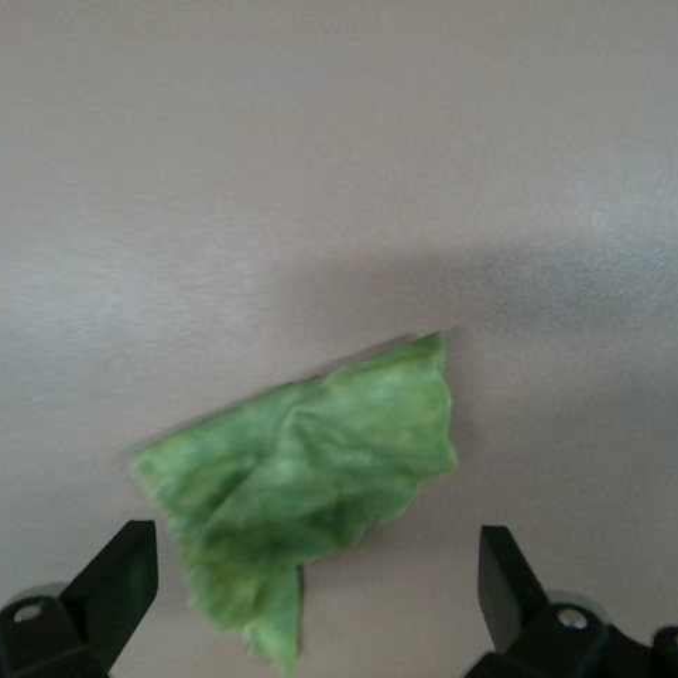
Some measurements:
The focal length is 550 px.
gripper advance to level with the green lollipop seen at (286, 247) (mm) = Not in this picture
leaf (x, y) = (305, 472)
